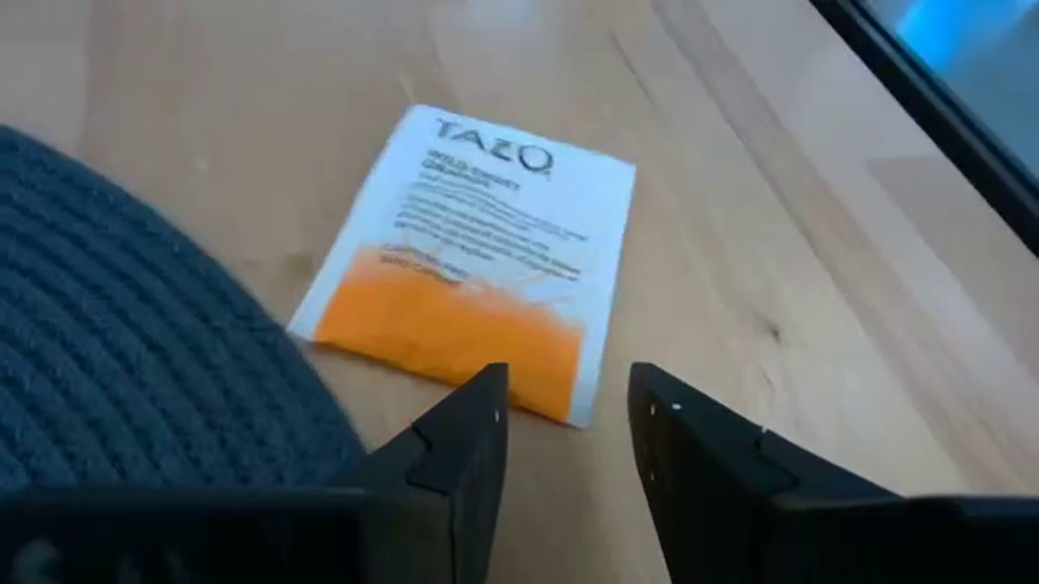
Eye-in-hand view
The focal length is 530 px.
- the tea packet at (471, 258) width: 7.1cm
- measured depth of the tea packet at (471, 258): 13.4cm
